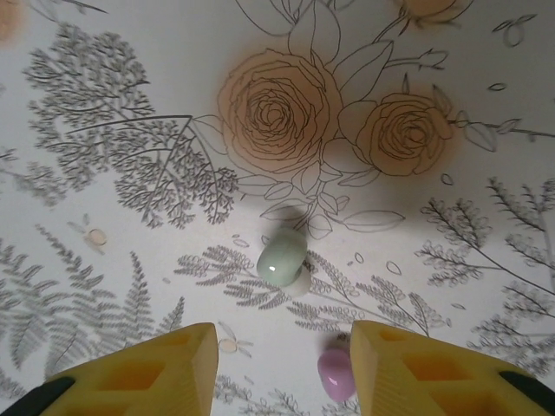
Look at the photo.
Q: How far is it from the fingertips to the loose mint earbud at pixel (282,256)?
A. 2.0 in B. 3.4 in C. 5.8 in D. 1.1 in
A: D. 1.1 in
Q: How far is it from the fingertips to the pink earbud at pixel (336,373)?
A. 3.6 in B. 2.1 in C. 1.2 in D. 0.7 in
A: B. 2.1 in
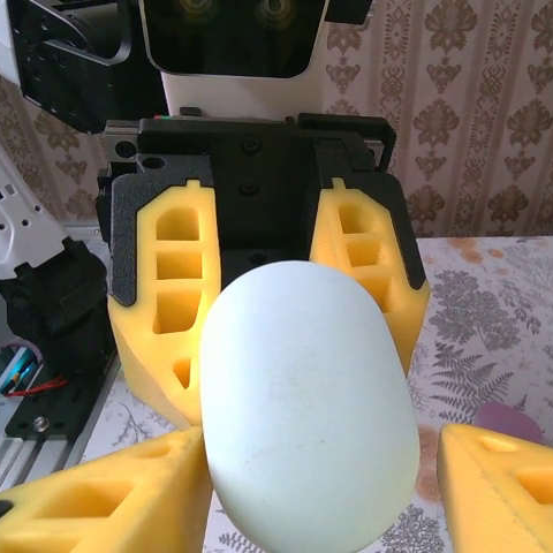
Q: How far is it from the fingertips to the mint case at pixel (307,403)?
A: 0.7 in
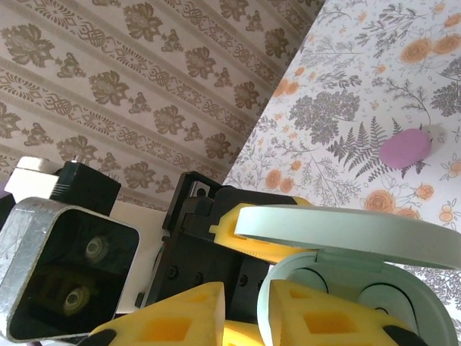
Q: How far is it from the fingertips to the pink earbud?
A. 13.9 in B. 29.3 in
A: A. 13.9 in
